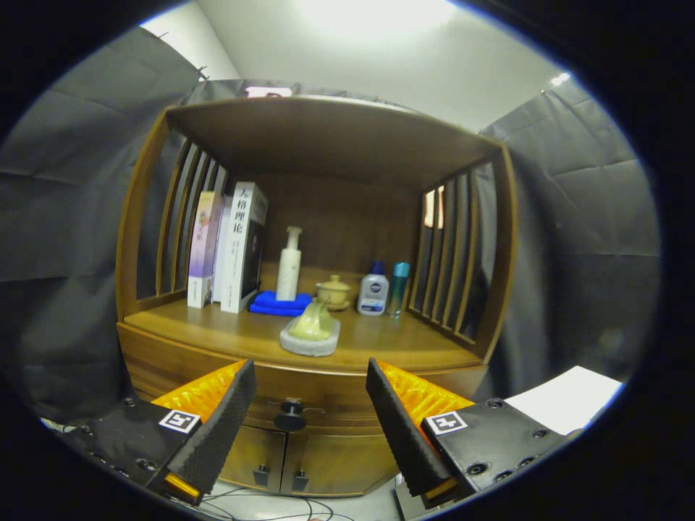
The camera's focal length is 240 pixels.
1. How far off is the spot at (296, 322) from whoever took this picture, in centimeters? Roughly is fine. Answer in JSON.
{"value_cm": 29}
2. How far off is the spot at (125, 351) from whoever took this picture, in centimeters? Roughly is fine. Answer in JSON.
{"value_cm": 20}
3. How far off is the spot at (491, 344) from whoever took this picture, in centimeters? Roughly is fine. Answer in JSON.
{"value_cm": 27}
